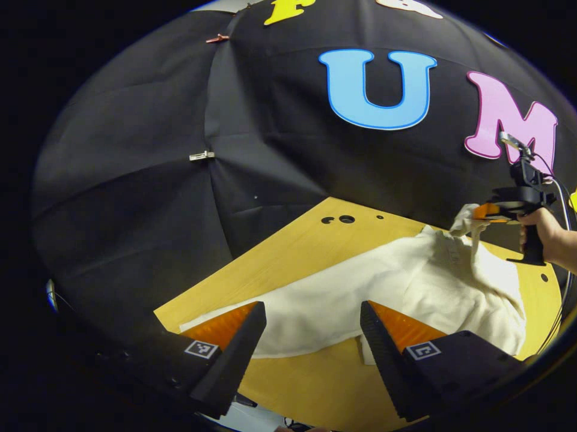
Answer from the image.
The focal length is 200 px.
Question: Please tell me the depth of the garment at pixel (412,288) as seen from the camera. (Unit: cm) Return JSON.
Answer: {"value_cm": 32.4}

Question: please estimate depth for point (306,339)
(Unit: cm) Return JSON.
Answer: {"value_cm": 25.9}

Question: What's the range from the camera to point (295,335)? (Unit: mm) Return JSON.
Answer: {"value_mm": 267}

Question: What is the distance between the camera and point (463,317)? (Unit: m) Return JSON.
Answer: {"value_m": 0.210}

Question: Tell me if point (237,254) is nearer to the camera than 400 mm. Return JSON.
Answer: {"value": false}

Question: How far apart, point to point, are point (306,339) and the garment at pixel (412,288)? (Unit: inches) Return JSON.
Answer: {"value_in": 10.0}

